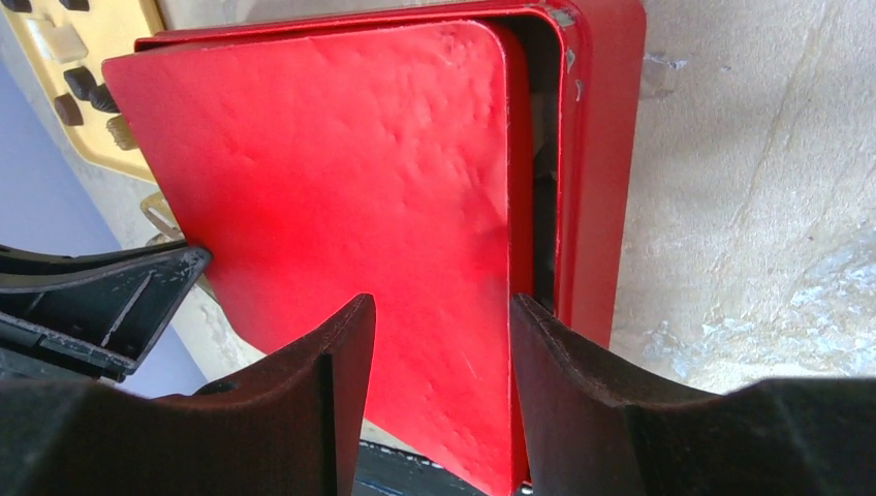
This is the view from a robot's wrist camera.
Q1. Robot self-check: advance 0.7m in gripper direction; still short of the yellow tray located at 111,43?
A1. No

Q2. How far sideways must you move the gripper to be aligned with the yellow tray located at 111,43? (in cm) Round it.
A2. left by 29

